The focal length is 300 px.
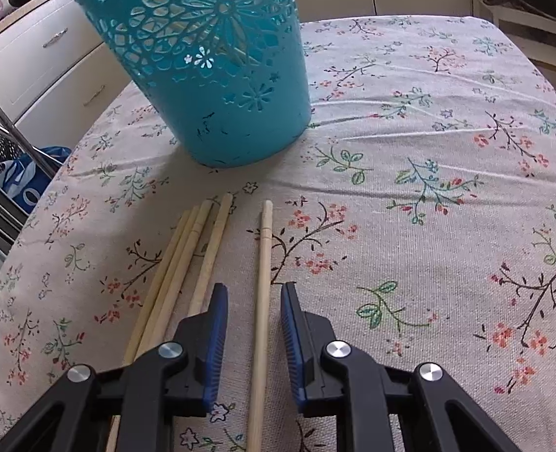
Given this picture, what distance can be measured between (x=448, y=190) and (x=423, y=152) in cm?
3.2

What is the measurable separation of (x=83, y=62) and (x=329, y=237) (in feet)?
4.51

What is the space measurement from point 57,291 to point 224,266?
0.430 feet

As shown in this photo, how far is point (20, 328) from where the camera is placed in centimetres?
15.3

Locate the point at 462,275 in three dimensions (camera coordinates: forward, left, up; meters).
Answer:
(0.114, -0.082, -0.022)

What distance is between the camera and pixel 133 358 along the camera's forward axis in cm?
12.9

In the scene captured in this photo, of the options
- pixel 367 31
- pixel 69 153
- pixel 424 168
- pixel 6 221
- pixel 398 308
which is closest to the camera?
pixel 398 308

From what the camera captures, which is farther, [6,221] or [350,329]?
[6,221]

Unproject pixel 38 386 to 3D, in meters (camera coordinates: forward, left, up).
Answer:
(0.124, 0.147, -0.103)

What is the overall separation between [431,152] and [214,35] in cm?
13.5

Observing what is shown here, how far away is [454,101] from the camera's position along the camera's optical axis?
0.582ft

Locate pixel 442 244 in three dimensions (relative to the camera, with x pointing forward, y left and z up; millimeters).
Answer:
(126, -77, -9)

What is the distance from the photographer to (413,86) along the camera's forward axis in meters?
0.20

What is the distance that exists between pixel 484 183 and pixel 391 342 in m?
0.10

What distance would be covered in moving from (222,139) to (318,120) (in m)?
0.07

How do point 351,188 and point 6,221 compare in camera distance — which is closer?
point 351,188

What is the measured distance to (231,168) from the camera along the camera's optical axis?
0.640 ft

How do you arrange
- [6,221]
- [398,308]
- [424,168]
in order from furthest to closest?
[6,221]
[424,168]
[398,308]

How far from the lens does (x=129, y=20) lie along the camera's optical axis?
104 millimetres

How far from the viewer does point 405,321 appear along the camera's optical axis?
112 mm

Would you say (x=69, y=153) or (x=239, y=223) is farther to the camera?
(x=69, y=153)

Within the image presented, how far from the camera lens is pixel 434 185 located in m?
0.15

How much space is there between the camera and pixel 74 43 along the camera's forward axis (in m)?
0.89
